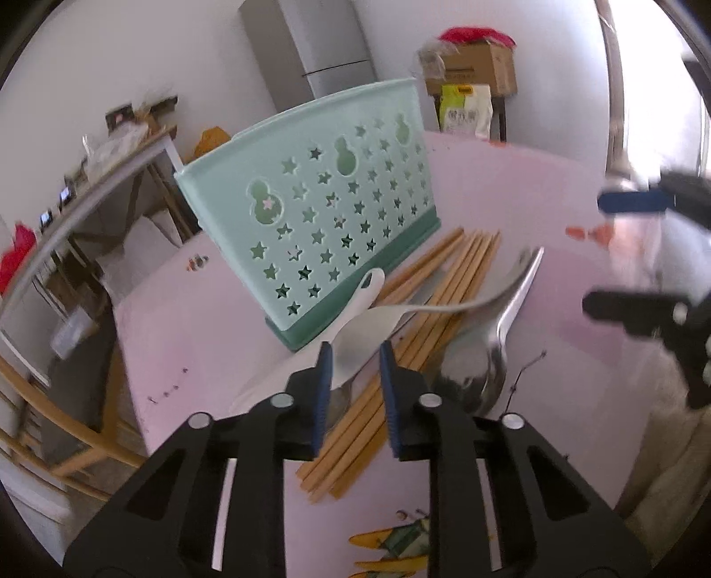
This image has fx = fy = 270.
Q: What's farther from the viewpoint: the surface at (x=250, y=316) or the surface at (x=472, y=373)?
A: surface at (x=250, y=316)
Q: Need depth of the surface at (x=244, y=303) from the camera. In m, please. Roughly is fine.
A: 0.24
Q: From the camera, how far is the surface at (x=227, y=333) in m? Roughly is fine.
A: 0.22
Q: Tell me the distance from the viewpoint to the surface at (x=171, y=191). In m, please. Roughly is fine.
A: 1.28
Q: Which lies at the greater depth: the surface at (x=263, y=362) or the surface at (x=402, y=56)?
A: surface at (x=402, y=56)
